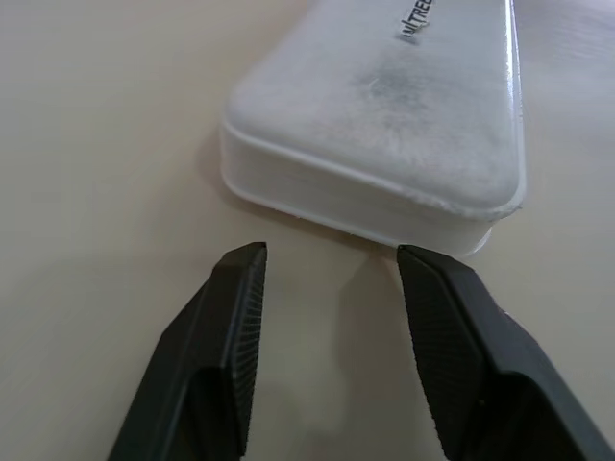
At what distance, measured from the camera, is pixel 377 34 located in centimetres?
13.4

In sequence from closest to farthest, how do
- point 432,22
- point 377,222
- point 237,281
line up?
1. point 237,281
2. point 377,222
3. point 432,22

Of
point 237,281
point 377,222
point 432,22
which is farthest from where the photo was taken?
point 432,22

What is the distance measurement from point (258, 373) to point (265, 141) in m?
0.058

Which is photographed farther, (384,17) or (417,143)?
(384,17)

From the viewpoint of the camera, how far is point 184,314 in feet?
0.228

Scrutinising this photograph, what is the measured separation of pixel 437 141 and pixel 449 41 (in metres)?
0.060

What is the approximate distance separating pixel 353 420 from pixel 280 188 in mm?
59

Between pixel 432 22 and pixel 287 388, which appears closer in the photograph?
pixel 287 388

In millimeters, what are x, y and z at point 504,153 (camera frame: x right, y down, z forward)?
(51, -20, 97)

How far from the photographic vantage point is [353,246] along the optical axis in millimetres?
116

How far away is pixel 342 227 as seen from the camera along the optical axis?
105 millimetres

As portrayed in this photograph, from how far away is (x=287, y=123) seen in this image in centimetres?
10.0

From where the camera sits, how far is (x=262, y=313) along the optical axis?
9.7cm

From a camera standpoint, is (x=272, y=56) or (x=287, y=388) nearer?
(x=287, y=388)

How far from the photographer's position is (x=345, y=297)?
0.105m

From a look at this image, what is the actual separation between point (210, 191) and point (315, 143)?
4.3cm

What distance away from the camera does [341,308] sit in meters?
0.102

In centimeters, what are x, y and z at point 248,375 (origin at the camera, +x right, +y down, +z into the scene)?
(-1.1, 2.7, 7.2)

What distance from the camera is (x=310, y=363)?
9.1 cm

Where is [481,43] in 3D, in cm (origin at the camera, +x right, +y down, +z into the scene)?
(6.5, -7.0, 13.9)

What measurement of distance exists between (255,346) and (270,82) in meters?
0.074

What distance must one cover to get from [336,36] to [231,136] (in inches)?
2.31
